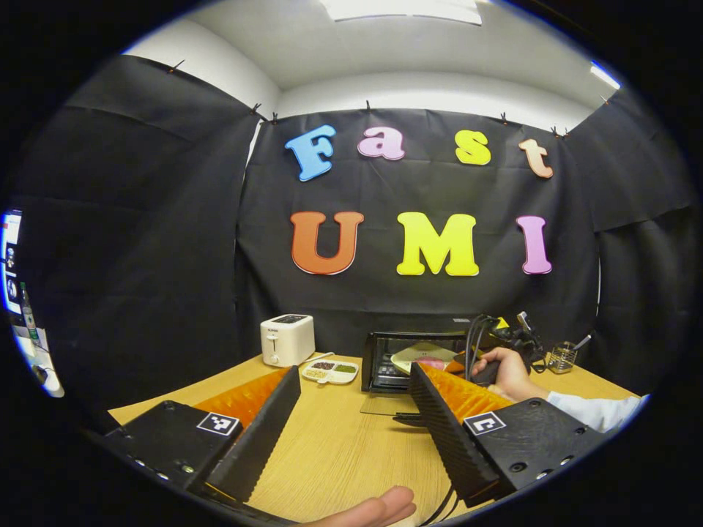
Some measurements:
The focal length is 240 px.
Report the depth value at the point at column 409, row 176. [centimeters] 90.9 centimeters.
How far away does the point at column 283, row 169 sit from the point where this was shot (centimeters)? Looks like 99.0 centimeters.
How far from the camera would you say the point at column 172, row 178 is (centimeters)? It's 61.1 centimeters away.
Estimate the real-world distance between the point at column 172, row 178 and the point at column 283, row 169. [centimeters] About 52.6 centimeters apart.
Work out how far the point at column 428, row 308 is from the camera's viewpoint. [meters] Somewhere near 0.829 meters.
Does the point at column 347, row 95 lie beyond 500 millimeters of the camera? Yes
